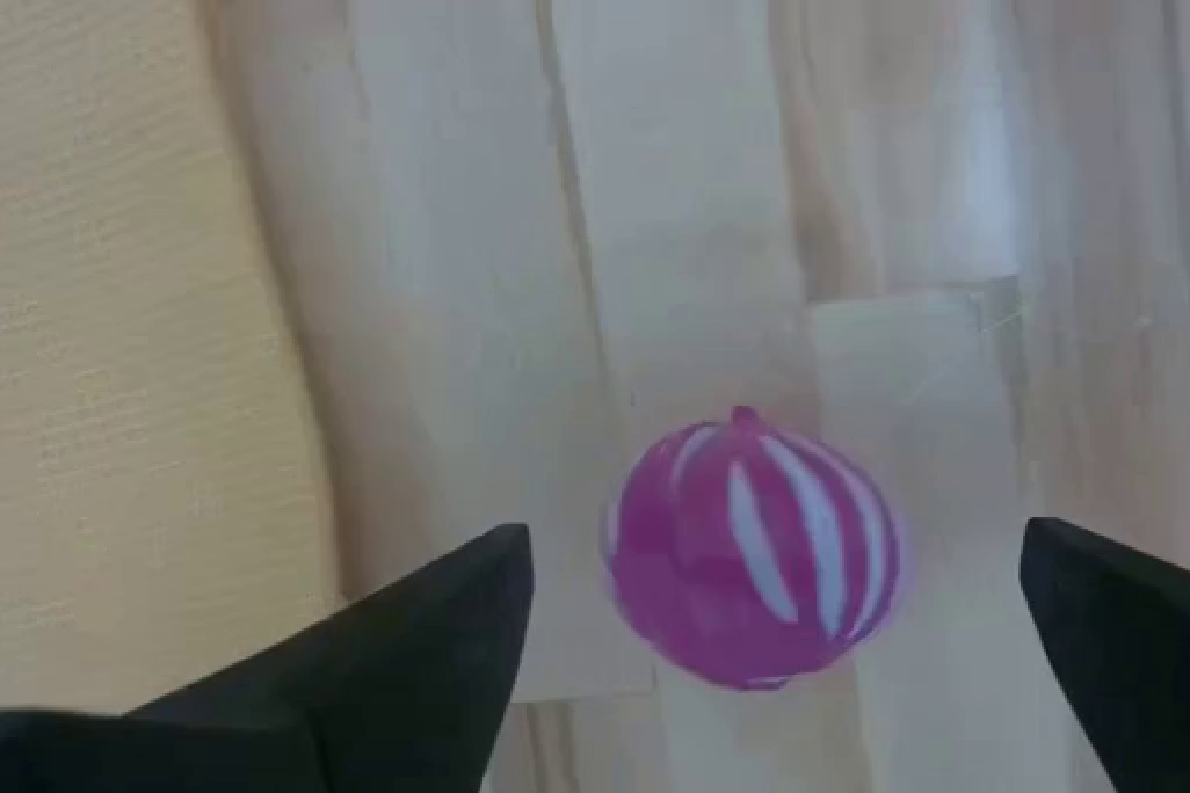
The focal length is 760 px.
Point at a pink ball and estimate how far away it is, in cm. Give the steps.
Location: (755, 546)
Endpoints: (625, 486), (878, 624)
Apparent span = sqrt((878 - 625)^2 + (624 - 486)^2) = 288 px
Real span: about 4.7 cm
Depth = focal length * real span / apparent span = 760 * 4.7 / 288 = 12.4 cm
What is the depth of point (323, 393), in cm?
16.9
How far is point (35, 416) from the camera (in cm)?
16.1
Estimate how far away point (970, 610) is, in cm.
16.2
